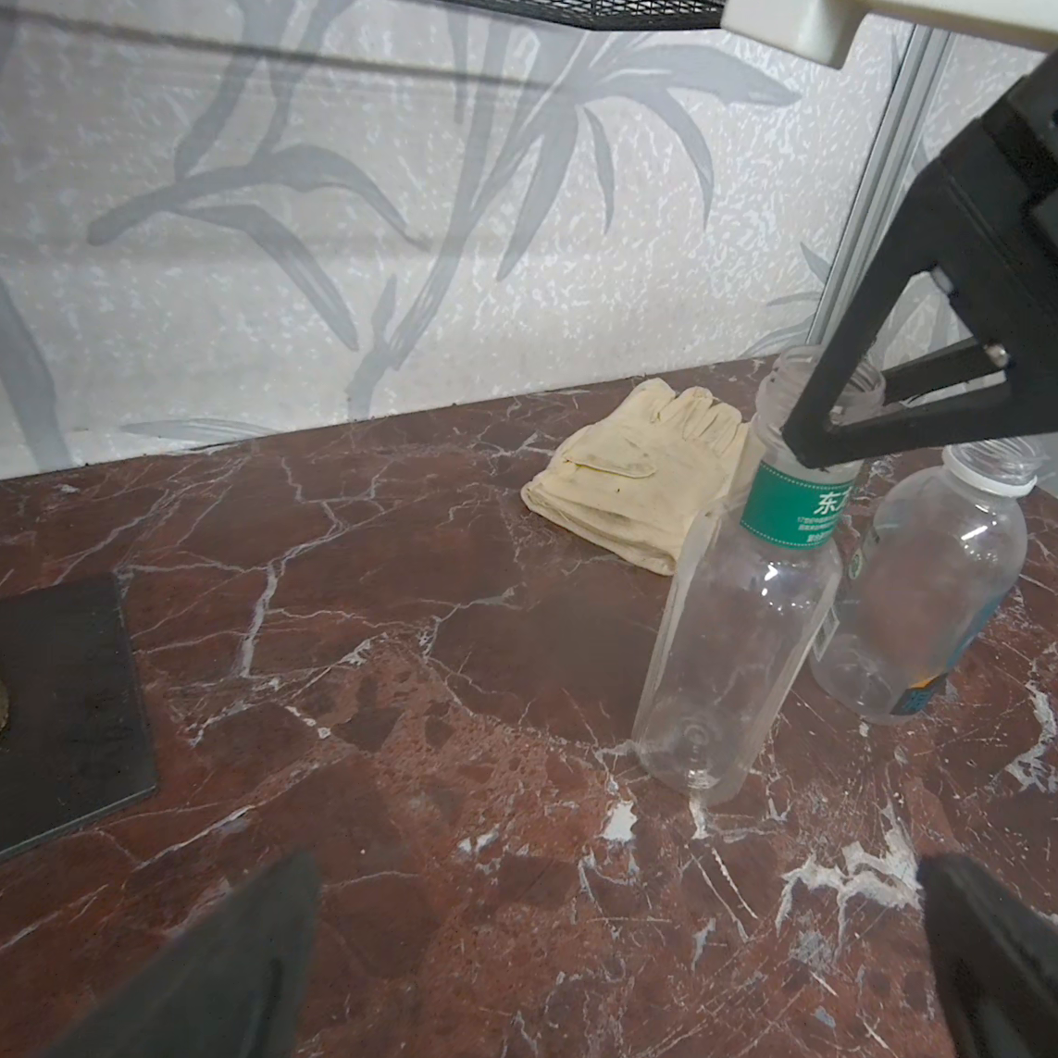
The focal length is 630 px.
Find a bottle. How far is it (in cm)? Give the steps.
Location: (757, 578)
Endpoints: (686, 541), (827, 606)
Apparent size = sqrt((827 - 686)**2 + (606 - 541)**2) = 155 px
Physical size ~ 5.7 cm
Distance from the camera = focal length * physical size / apparent size = 630 * 5.7 / 155 = 23.2 cm
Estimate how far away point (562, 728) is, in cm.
32.7
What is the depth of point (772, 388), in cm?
21.0
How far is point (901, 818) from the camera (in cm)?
32.2
